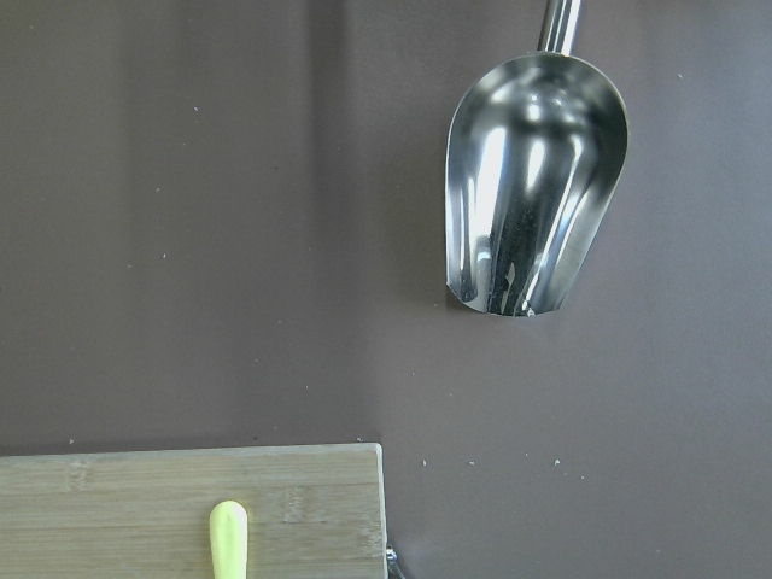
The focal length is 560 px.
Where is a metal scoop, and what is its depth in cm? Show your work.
Position in the image: (537, 141)
Edges: (536, 53), (536, 313)
Span in the image = 313 - 53 = 260 px
Real span ~ 14.4 cm
Distance from the camera = focal length * real span / span in the image = 560 * 14.4 / 260 = 31.0 cm
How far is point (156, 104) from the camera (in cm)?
35.8
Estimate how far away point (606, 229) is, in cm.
34.1
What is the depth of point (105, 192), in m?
0.360
